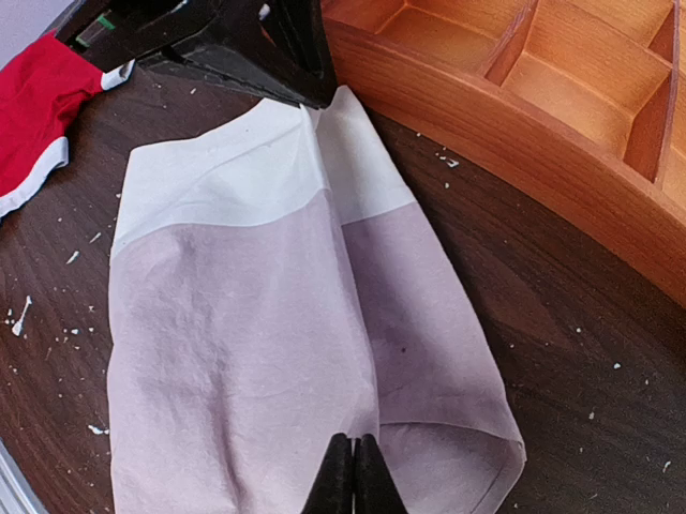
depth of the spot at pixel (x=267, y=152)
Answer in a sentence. In camera coordinates, the spot at pixel (x=267, y=152) has a depth of 17.6 centimetres.
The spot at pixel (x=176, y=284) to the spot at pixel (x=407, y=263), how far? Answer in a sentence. The distance from the spot at pixel (x=176, y=284) to the spot at pixel (x=407, y=263) is 10.7 centimetres.
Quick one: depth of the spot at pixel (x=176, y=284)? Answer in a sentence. The estimated depth of the spot at pixel (x=176, y=284) from the camera is 15.9 centimetres.
